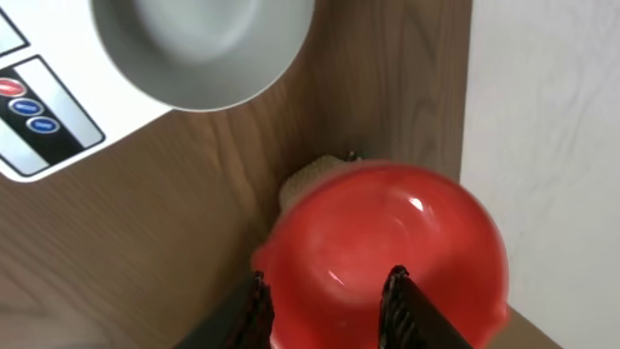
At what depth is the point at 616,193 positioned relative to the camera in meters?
0.456

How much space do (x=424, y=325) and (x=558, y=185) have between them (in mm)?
554

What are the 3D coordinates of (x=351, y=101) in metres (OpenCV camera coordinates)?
(0.046, -0.078, 0.433)

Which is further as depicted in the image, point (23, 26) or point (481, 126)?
point (481, 126)

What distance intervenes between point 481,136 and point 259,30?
0.446 m

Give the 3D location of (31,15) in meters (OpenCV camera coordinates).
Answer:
(-0.146, -0.083, 0.215)

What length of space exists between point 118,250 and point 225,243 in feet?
0.358

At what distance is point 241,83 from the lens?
25.1cm

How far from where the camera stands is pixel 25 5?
21.1 cm

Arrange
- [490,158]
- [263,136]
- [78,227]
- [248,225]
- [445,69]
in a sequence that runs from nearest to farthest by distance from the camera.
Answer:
1. [78,227]
2. [263,136]
3. [248,225]
4. [445,69]
5. [490,158]

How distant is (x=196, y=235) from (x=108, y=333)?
0.128 metres

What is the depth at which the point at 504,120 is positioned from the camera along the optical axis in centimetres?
53.7

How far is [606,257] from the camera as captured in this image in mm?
529

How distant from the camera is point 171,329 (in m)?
0.467

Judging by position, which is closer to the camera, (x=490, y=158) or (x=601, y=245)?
(x=601, y=245)

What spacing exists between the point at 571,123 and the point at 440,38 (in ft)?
0.592

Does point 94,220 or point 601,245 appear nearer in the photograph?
point 94,220

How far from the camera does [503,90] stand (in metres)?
0.506

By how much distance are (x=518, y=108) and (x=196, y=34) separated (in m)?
0.420

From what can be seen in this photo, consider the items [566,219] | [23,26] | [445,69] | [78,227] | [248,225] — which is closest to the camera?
[23,26]

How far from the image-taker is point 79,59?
0.784ft

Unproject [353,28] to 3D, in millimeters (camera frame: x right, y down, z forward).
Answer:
(41, -138, 376)

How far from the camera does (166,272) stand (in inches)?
16.23
